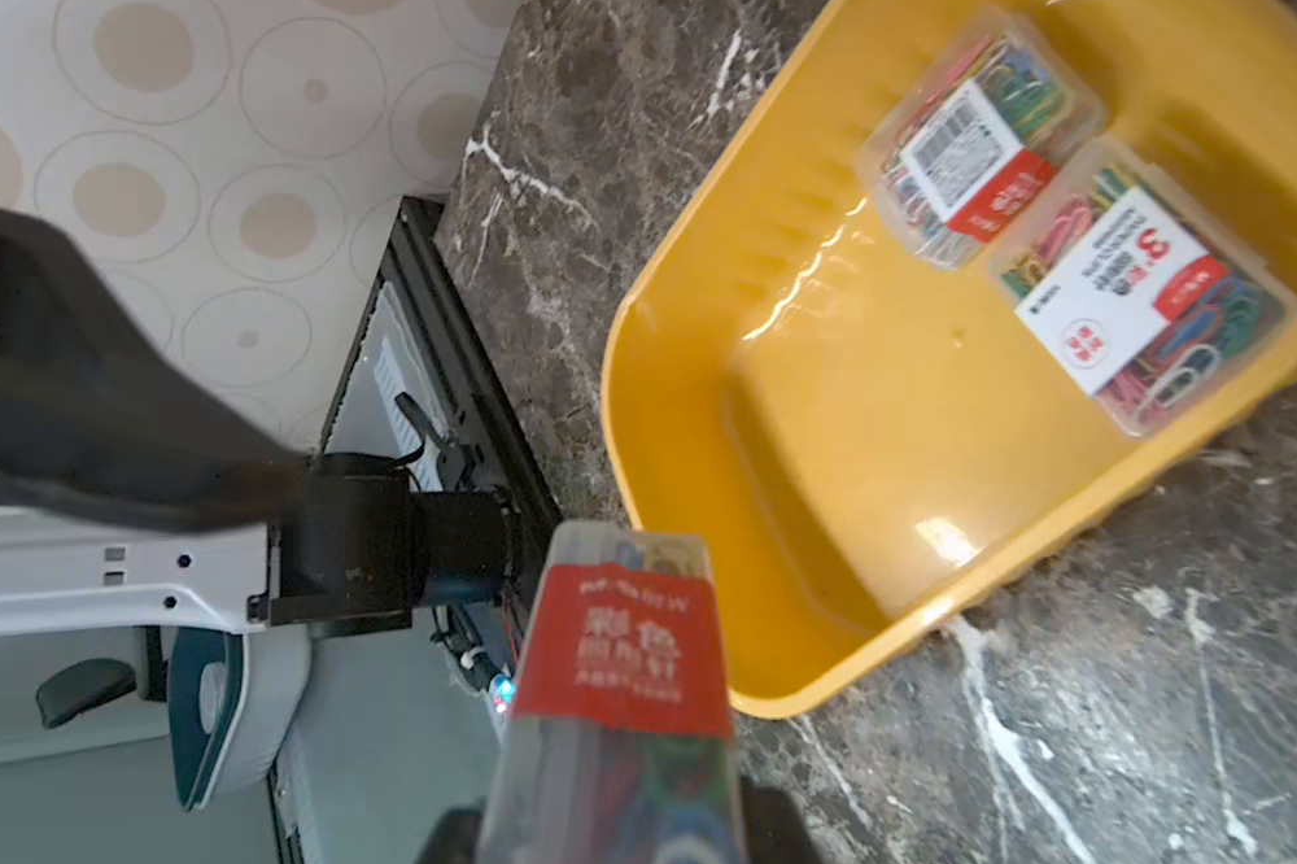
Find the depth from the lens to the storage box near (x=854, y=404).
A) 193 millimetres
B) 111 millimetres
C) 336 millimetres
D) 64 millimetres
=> C
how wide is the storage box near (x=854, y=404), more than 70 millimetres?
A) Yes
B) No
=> A
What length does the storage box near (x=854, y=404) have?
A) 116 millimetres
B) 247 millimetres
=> B
